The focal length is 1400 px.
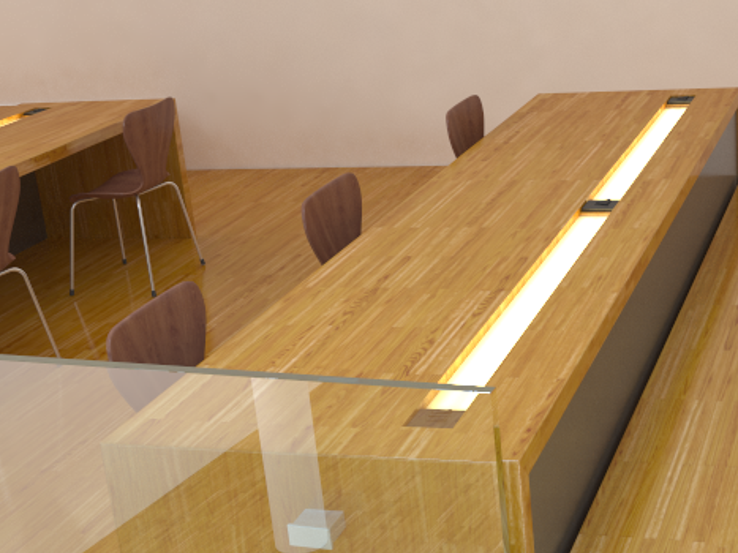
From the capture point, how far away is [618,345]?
3.03 metres

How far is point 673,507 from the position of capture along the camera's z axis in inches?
105

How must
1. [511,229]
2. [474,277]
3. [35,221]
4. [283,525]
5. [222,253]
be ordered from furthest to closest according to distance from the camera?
[35,221], [222,253], [511,229], [474,277], [283,525]

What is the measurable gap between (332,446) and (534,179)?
1.96m

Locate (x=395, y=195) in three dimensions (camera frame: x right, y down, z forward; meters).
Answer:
(0.13, -0.38, 6.55)

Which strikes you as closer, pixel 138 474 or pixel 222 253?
pixel 138 474

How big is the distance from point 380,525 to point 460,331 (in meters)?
0.70

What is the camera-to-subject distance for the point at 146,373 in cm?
233

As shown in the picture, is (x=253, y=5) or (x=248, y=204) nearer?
(x=248, y=204)

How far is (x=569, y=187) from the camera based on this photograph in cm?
388

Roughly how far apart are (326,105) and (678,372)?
4.12 m

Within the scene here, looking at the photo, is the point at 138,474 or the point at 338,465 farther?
the point at 138,474

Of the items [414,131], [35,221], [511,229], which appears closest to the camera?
[511,229]

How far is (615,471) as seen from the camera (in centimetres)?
284

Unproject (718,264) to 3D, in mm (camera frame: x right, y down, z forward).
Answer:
(1031, -36, 4091)

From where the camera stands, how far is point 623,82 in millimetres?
6607

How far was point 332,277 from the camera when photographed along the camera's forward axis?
10.8 ft

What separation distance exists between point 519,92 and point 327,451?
479cm

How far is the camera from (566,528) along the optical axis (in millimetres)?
2582

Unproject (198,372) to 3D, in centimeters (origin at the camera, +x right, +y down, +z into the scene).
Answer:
(-28, 16, 229)

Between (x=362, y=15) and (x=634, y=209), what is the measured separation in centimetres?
362

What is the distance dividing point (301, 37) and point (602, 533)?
16.0ft

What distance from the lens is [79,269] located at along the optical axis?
19.3 ft
